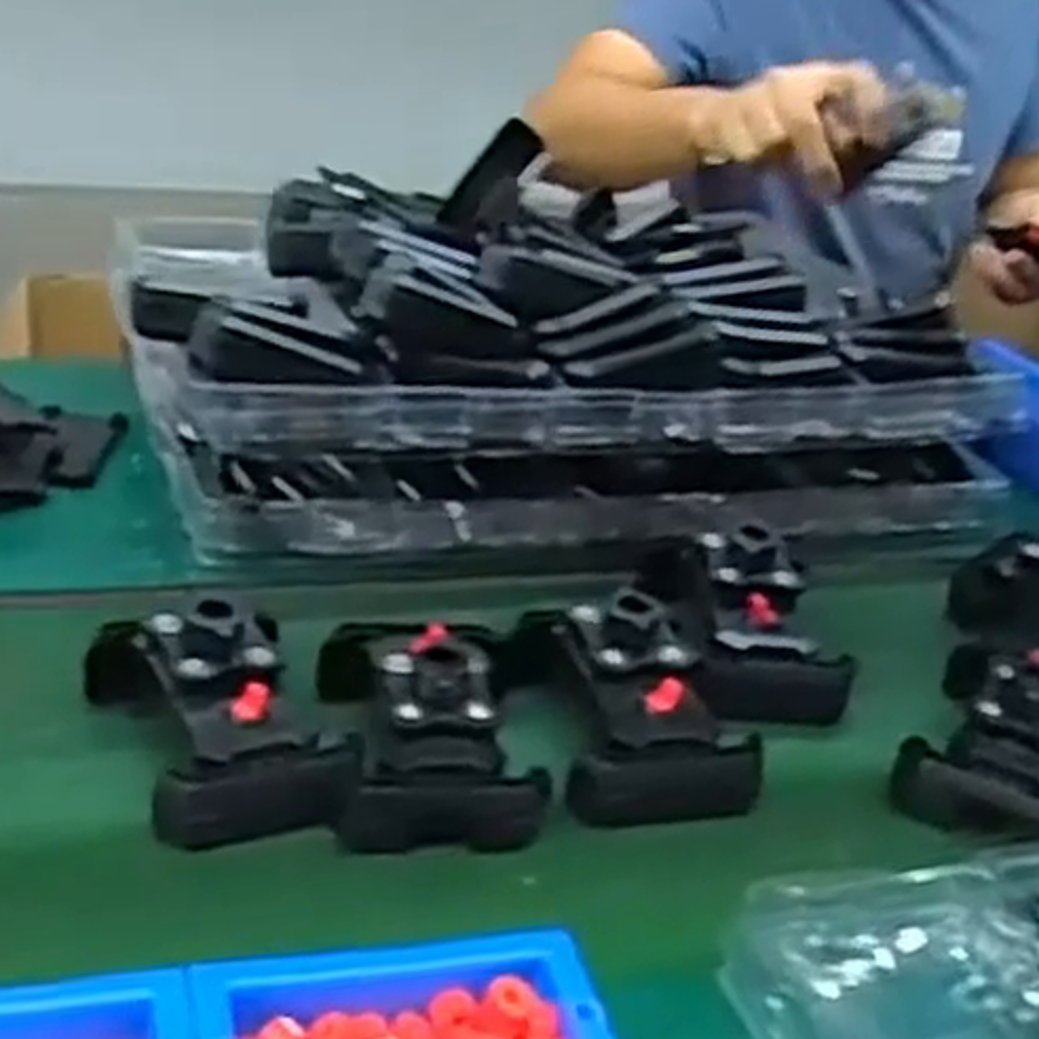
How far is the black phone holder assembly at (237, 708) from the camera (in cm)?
68.0
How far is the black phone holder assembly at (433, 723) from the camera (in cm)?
70.3
